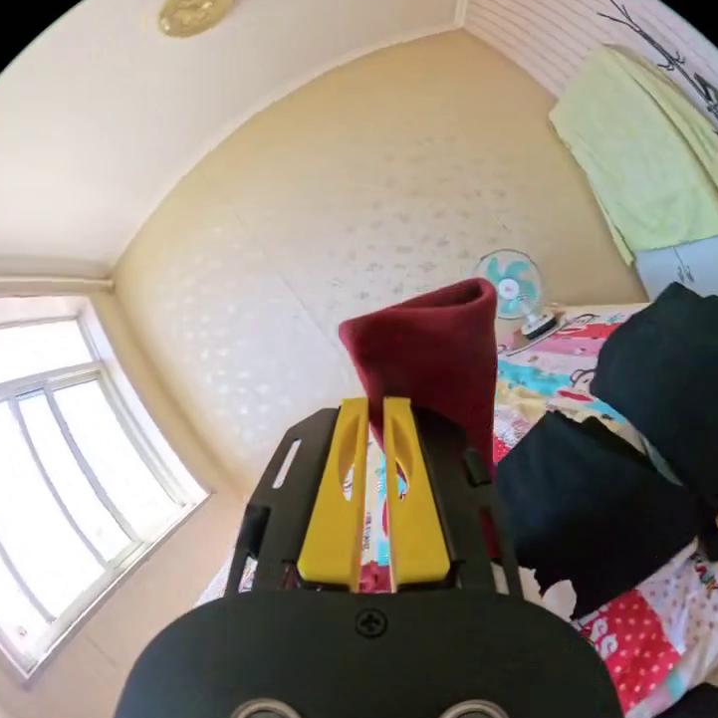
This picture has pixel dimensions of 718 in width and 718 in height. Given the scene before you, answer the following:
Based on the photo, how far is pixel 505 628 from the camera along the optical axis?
3.2cm

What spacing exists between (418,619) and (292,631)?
0.080 feet

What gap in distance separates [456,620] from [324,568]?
0.105 ft

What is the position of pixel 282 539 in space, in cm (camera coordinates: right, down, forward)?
(-2.0, 4.4, 5.9)

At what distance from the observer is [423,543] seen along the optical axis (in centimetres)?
5.8

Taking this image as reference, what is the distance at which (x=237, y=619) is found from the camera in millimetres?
36

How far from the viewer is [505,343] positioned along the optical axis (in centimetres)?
156.0

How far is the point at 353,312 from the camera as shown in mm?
1713

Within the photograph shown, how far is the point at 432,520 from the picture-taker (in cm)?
6.3

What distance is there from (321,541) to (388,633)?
0.094ft

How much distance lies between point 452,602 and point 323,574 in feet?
0.098

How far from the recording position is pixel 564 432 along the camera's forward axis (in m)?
0.383

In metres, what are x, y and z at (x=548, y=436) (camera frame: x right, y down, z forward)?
(0.331, 0.124, 0.408)

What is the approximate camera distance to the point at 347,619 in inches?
1.48

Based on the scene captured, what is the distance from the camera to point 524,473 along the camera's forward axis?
39.3 cm

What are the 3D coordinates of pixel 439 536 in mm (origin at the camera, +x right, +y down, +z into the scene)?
(20, 44, 59)

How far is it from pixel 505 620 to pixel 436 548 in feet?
0.081
